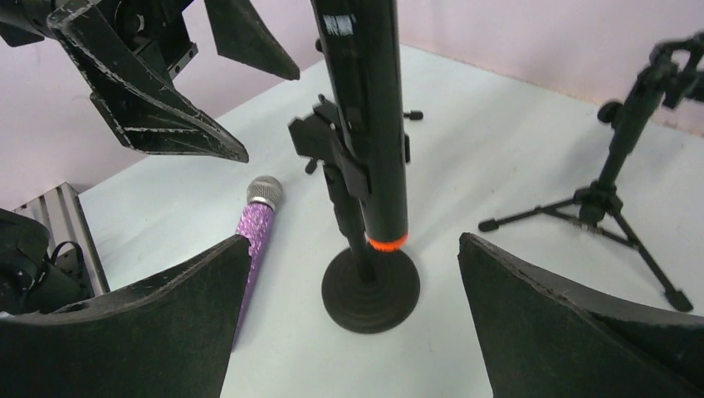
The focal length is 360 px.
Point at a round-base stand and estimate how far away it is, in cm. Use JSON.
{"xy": [368, 306], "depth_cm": 37.2}
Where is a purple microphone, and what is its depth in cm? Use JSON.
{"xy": [265, 190], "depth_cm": 47.8}
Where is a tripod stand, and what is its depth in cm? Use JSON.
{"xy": [666, 83], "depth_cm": 26.0}
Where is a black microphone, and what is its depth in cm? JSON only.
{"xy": [358, 26], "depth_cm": 14.7}
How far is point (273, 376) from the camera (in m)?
0.357
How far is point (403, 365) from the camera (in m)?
0.342
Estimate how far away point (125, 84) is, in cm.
19.5
